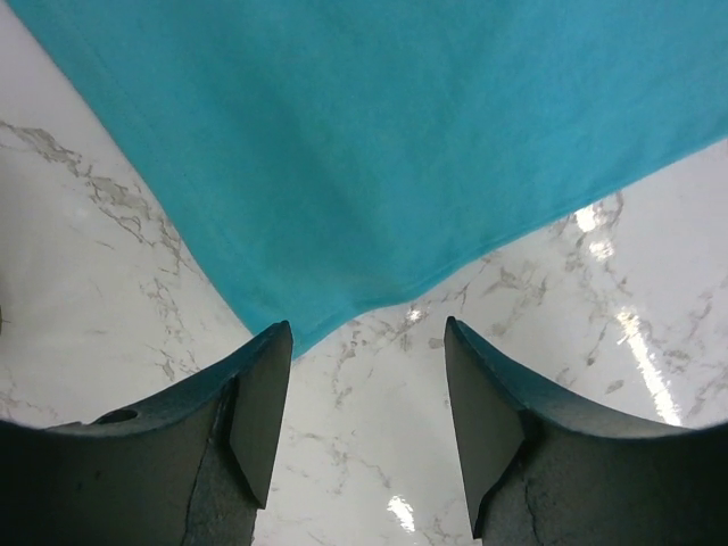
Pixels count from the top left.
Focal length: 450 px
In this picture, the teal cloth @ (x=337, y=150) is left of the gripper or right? left
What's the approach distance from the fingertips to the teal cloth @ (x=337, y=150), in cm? 8 centimeters
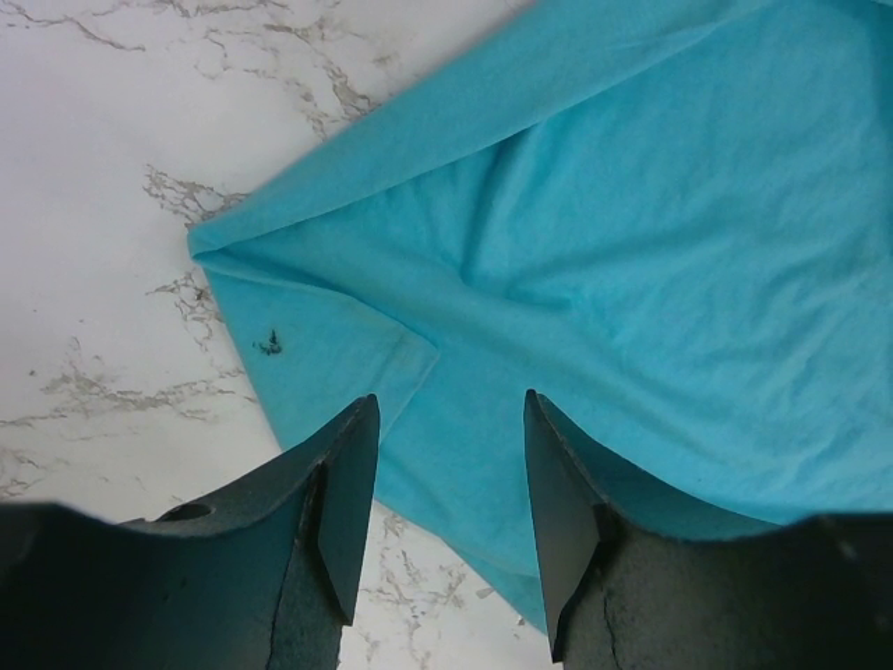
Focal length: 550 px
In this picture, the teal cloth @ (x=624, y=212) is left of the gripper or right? right
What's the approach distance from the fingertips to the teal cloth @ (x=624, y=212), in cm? 13 centimeters
